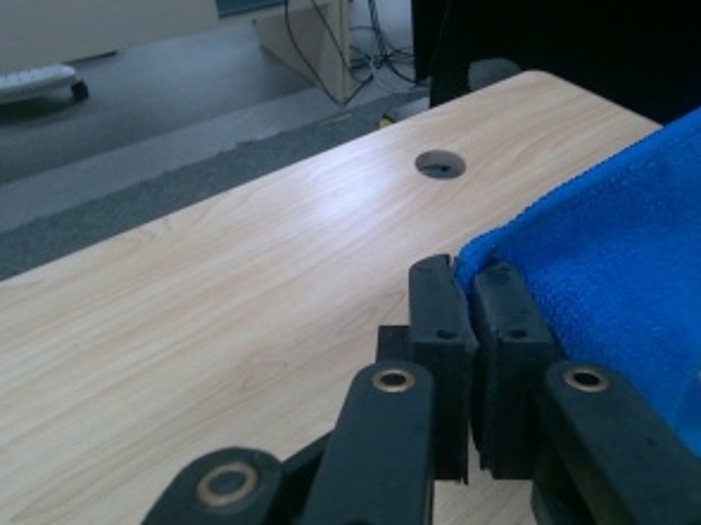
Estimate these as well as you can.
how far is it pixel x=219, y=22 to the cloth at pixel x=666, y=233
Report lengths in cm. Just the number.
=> 149.9
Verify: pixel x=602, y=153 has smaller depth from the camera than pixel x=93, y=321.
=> nope
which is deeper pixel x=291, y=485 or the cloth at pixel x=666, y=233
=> cloth at pixel x=666, y=233
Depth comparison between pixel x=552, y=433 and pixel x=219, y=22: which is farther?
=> pixel x=219, y=22
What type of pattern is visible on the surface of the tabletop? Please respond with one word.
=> Woodgrain
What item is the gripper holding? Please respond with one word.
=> Towel
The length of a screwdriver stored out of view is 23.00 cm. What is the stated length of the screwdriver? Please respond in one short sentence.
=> The stated length of the screwdriver is 23.00 cm.
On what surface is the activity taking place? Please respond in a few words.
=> A light wooden desk
